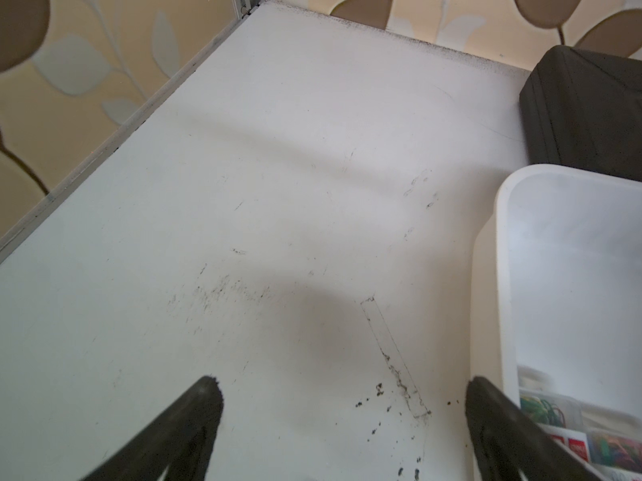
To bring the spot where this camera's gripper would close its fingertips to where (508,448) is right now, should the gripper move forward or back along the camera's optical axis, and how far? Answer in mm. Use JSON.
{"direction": "back", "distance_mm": 27}

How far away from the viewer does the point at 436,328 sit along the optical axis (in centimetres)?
20.4

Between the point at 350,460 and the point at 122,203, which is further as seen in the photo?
the point at 122,203

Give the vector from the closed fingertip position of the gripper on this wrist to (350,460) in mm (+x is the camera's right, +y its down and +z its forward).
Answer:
(11, 81, 75)

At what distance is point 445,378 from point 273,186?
0.214 metres

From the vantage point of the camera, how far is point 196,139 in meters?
0.299

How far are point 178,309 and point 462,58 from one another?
0.453m

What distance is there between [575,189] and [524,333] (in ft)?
0.361

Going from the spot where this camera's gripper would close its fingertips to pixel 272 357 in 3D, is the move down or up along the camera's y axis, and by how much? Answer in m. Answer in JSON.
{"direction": "down", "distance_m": 0.029}

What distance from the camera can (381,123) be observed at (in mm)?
309

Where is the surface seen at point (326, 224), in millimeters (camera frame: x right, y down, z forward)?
(7, -14, 248)

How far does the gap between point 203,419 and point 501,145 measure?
0.354m

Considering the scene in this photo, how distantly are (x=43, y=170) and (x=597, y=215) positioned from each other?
0.526 meters

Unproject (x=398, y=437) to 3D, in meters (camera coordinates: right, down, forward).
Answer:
(0.052, 0.122, 0.174)

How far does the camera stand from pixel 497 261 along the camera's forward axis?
0.498 feet

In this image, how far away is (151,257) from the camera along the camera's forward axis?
23.7cm

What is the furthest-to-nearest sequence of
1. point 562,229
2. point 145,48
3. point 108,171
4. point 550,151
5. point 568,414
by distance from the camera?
1. point 145,48
2. point 108,171
3. point 550,151
4. point 562,229
5. point 568,414

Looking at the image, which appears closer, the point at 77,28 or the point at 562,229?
the point at 562,229

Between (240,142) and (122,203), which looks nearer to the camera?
(122,203)

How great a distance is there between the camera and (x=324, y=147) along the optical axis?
0.292 m

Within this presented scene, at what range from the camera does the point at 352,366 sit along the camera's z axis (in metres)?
0.194

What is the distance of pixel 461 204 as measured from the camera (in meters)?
0.255

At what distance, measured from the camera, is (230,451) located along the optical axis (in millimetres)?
176

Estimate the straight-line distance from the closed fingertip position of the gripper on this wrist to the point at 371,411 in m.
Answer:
0.108

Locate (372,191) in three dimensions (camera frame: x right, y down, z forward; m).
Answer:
(0.053, -0.046, 0.264)

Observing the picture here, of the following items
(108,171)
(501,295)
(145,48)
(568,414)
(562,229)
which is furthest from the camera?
(145,48)

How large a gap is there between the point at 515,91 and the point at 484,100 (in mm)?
53
